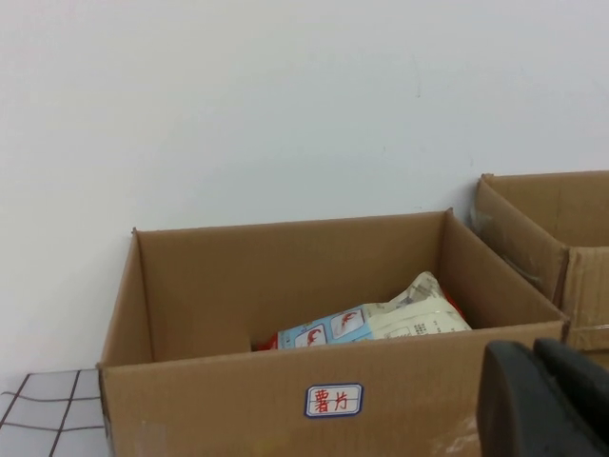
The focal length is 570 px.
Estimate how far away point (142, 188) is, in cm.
52.2
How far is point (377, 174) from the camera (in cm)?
55.8
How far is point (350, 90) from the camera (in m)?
0.52
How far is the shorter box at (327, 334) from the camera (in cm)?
38.0
